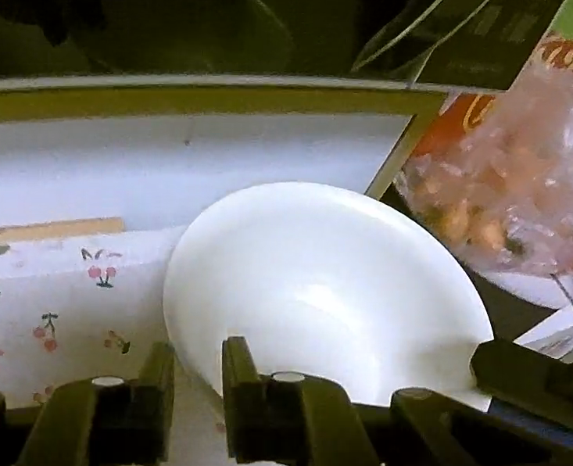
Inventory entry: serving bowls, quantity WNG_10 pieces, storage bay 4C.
### How far is the point at (501, 349) from me, looking through this camera?
Around 17.1cm.

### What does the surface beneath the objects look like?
The surface is pale, with a pattern of small reddish motifs.

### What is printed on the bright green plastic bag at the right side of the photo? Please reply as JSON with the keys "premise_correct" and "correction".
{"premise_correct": false, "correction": "The plastic bag at the right is not bright green; it is clear, with orange and brown tones showing."}

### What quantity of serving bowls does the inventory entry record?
WNG_10 pieces

### how much further back is the point at (110, 225) compared to the white bowl at (319, 284)
Around 7.0cm.

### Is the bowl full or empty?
It is empty.

